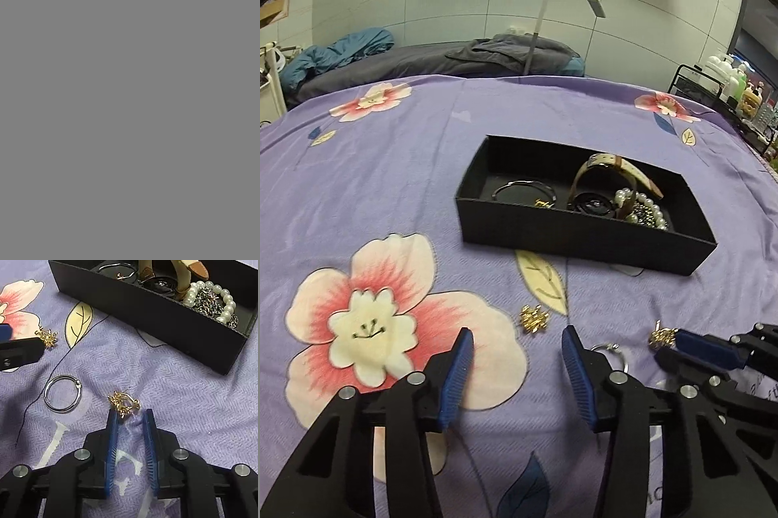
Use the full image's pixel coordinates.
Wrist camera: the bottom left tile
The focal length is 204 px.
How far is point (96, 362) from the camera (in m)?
0.152
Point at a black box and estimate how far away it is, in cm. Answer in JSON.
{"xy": [163, 321], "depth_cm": 14.1}
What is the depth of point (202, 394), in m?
0.127
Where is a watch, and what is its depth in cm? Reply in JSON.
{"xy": [165, 268], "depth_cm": 20.8}
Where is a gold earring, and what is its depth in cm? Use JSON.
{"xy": [123, 403], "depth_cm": 12.9}
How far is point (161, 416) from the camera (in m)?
0.122
